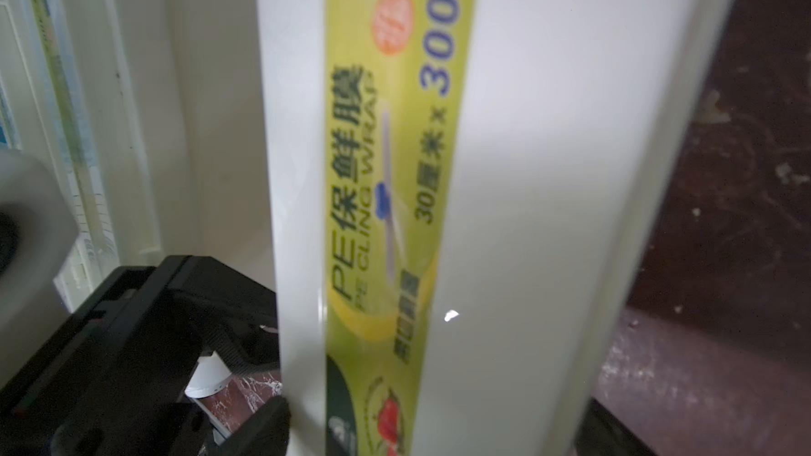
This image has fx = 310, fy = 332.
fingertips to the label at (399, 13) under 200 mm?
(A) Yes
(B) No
A
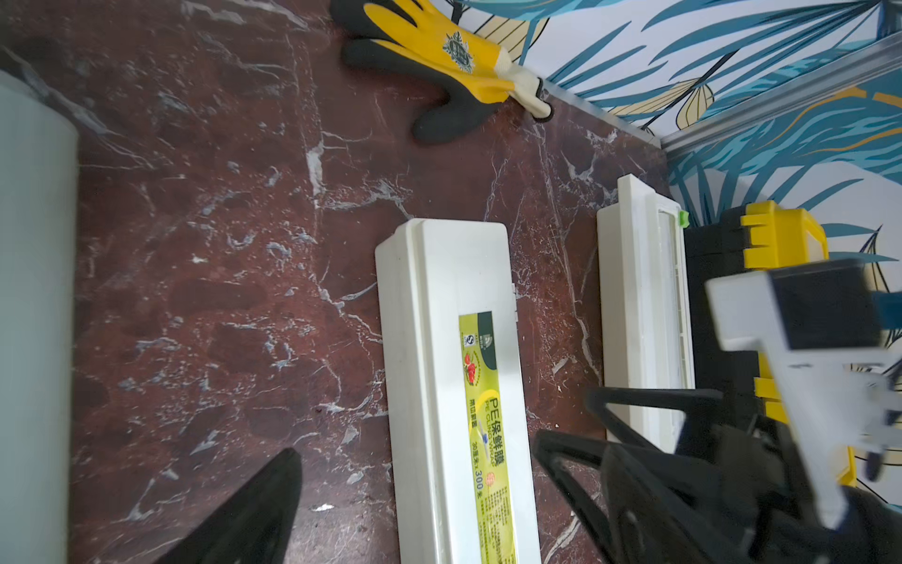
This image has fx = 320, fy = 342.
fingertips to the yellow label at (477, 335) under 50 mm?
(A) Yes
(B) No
B
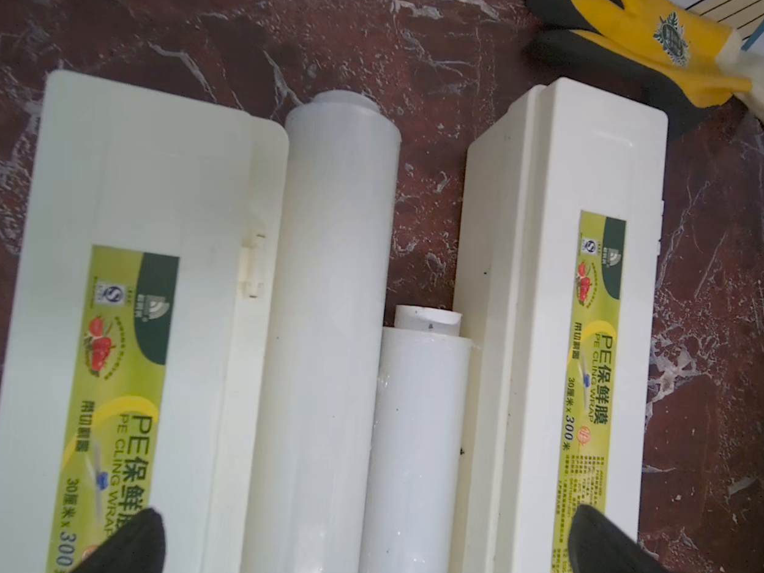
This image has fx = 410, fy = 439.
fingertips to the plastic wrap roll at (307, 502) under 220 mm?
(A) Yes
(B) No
A
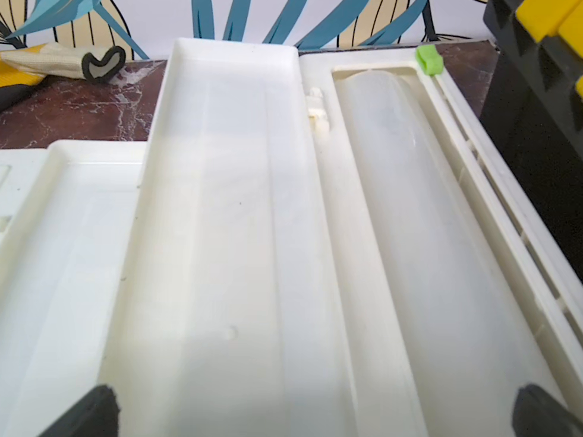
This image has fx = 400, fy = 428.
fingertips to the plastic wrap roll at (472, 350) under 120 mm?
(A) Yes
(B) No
A
